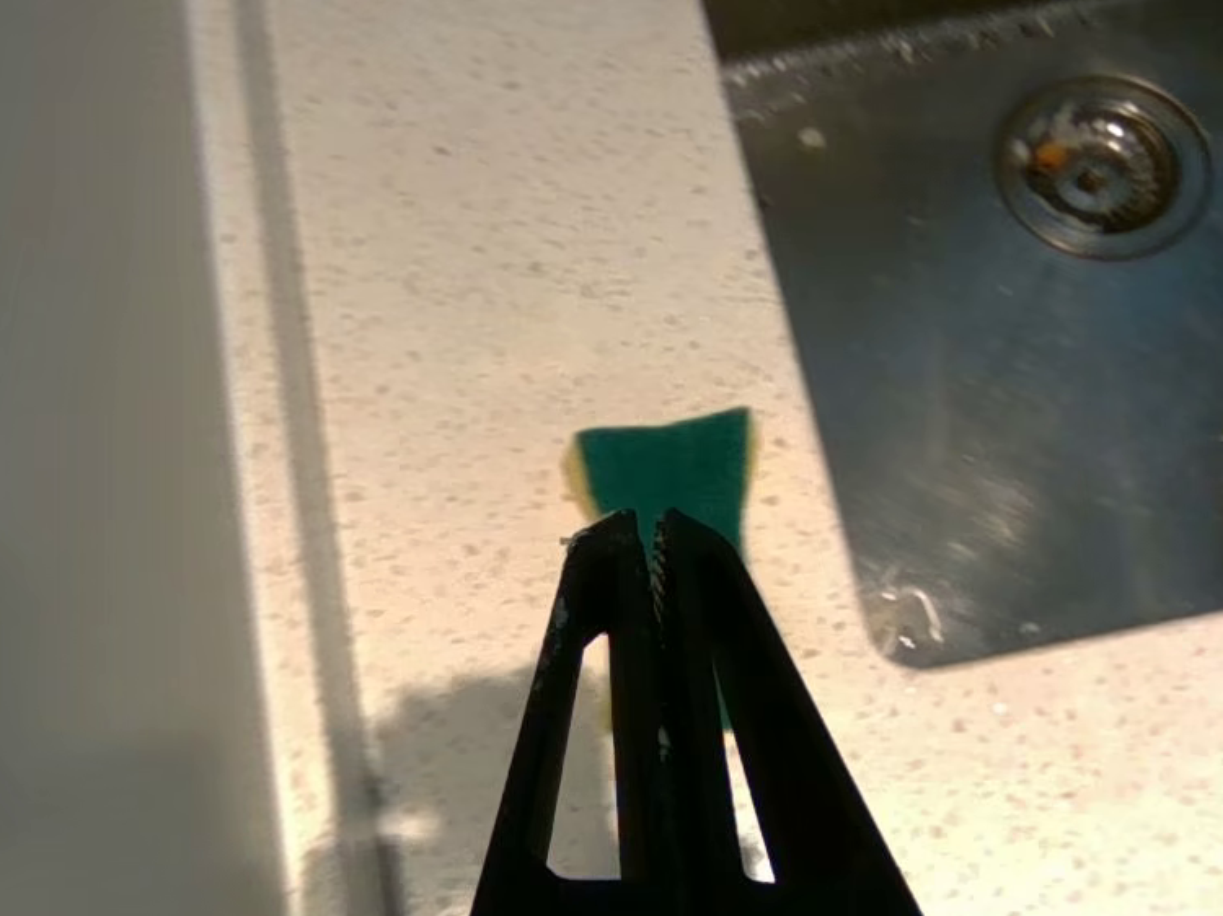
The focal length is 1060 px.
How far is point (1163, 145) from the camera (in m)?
0.601
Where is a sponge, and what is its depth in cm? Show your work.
Location: (671, 473)
Endpoints: (572, 493), (749, 478)
Apparent size = √((749 - 572)² + (493 - 478)²) = 178 px
Physical size ≈ 5.4 cm
Depth = focal length · physical size / apparent size = 1060 · 5.4 / 178 = 32.2 cm
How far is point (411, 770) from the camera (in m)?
0.319
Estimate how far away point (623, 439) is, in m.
0.321
